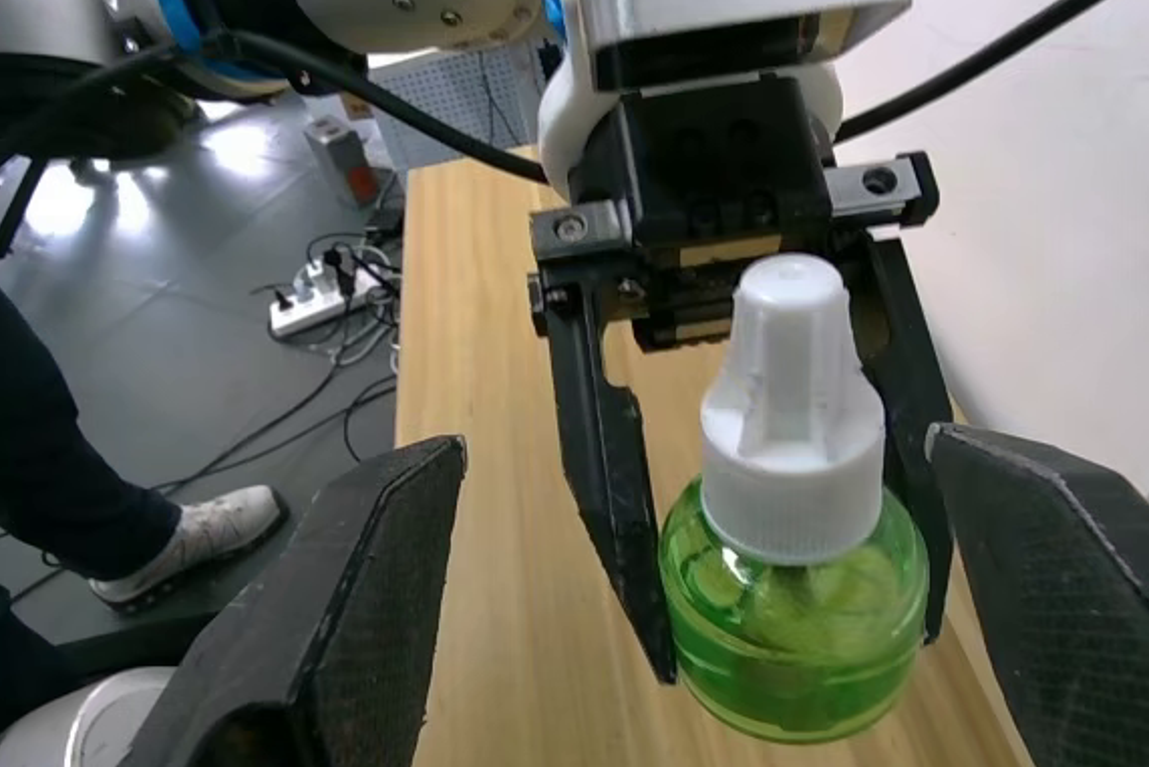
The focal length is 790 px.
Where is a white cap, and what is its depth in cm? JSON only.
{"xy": [791, 415], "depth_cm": 10.2}
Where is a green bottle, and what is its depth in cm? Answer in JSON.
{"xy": [791, 558], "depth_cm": 11.0}
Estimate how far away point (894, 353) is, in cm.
14.8
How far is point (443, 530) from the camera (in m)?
0.098
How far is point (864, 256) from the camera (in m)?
0.153
